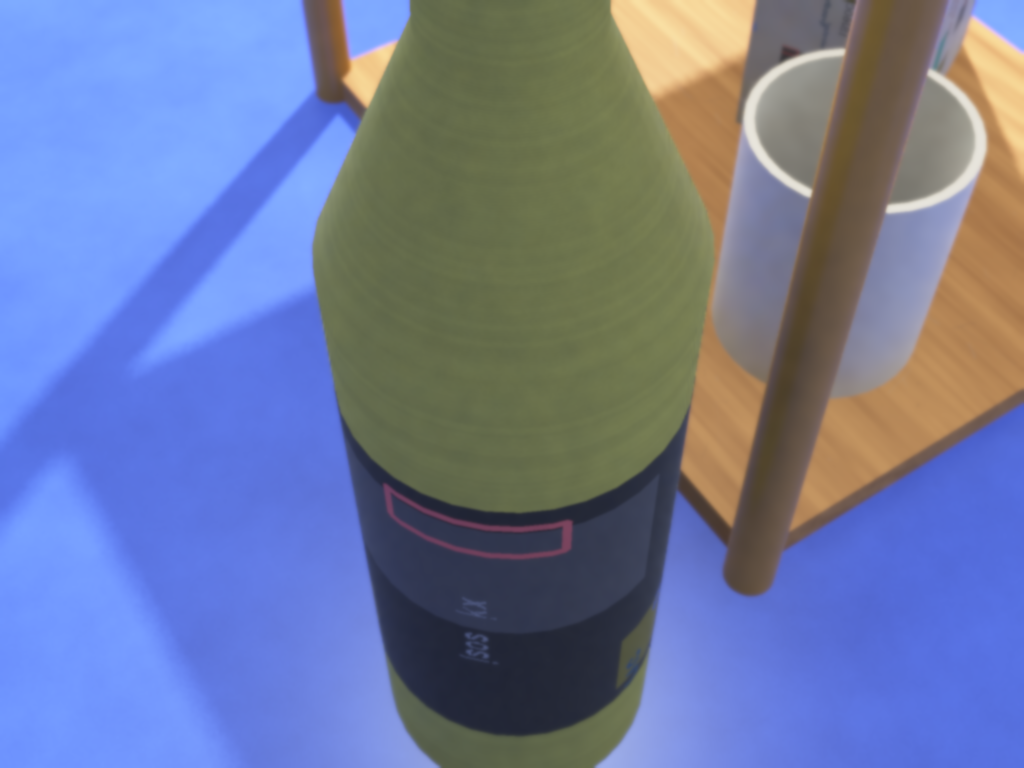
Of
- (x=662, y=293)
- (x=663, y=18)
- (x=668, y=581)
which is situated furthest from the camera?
(x=663, y=18)

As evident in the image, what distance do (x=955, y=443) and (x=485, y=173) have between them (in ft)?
0.940

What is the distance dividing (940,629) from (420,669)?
17.0 centimetres

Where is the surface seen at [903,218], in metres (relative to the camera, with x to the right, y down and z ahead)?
(0.110, -0.047, 0.380)

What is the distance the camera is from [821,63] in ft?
1.375

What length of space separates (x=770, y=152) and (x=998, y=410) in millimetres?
115

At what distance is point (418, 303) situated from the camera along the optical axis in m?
0.227

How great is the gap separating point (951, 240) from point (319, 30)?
25.6cm

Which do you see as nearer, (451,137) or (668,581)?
(451,137)

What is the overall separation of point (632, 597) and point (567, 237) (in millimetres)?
120

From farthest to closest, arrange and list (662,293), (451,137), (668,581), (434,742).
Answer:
(668,581), (434,742), (662,293), (451,137)

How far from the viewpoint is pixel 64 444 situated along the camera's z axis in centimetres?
45.4

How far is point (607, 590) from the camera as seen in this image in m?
0.298

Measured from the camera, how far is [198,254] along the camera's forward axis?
0.505 meters

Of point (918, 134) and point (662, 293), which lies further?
point (918, 134)

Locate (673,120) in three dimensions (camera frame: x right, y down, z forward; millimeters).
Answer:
(63, -103, 529)

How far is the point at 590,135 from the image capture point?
21.3 centimetres

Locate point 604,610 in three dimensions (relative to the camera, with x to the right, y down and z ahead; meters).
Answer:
(0.021, 0.051, 0.306)

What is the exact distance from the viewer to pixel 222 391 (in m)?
0.467

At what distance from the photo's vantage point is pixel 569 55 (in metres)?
0.204

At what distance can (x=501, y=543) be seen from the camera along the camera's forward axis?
0.271m

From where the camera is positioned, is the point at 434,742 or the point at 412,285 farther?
the point at 434,742

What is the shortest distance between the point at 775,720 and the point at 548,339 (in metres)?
0.209
